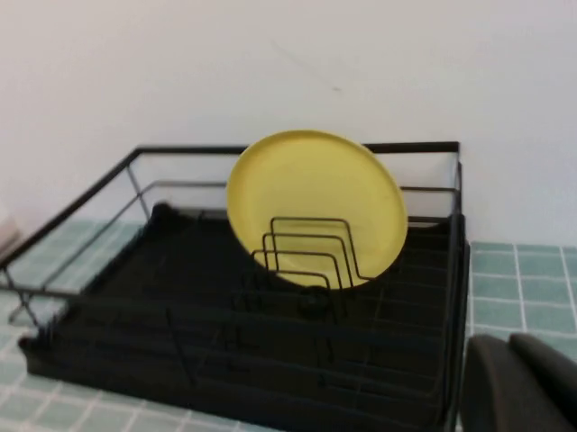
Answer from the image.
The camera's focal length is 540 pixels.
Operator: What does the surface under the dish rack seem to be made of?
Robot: Tiles with pale grout
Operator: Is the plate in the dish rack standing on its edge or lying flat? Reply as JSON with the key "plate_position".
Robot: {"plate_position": "standing on its edge"}
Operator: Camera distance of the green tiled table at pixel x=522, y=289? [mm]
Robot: Approx. 542 millimeters
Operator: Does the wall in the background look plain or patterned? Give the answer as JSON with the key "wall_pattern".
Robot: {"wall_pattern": "plain"}
